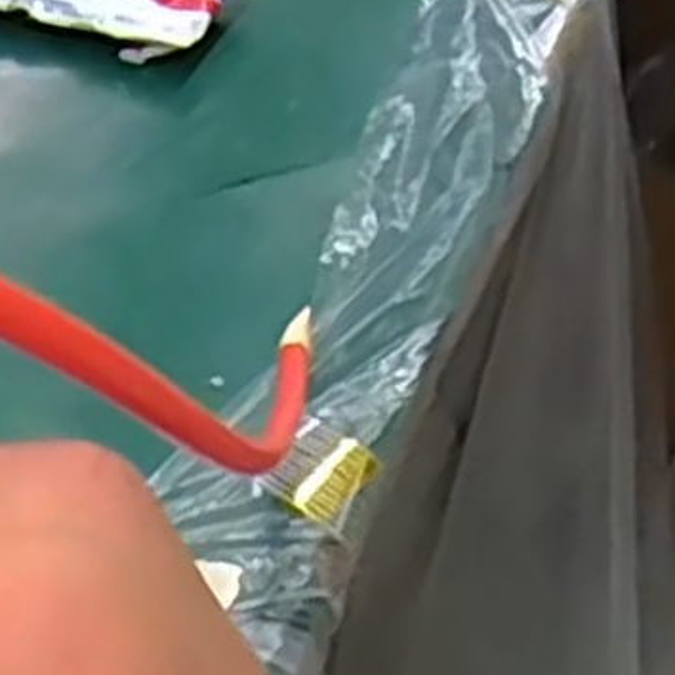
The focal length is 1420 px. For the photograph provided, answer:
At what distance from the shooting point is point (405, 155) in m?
0.337

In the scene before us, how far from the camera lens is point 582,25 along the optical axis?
41.0 centimetres

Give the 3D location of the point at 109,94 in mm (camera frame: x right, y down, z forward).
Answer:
(-59, -63, 367)

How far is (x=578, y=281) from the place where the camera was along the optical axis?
1.485ft

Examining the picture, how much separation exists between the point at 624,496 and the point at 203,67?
21.1 cm

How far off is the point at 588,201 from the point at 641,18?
2.623 feet

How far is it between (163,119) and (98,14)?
35mm

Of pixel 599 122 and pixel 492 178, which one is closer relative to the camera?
pixel 492 178

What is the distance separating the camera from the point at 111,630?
0.334ft

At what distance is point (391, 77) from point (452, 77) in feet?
0.050

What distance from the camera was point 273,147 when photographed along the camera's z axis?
0.347 meters

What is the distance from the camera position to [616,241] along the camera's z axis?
456 millimetres

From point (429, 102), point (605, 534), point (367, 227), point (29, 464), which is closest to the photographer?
point (29, 464)

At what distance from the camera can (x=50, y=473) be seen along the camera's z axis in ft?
0.406

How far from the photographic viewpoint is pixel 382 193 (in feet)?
1.066

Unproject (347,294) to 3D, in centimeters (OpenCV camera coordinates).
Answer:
(0.2, -0.9, 29.8)

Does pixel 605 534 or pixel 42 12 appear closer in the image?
pixel 42 12

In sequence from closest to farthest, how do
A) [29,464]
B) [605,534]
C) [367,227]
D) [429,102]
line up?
[29,464] → [367,227] → [429,102] → [605,534]

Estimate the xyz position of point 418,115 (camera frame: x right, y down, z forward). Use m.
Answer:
(0.019, -0.053, 0.349)

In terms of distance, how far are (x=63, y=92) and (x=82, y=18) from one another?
2.0cm

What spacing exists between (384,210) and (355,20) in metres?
0.089

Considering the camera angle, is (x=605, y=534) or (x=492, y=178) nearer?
(x=492, y=178)

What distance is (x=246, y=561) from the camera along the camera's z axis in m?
0.251
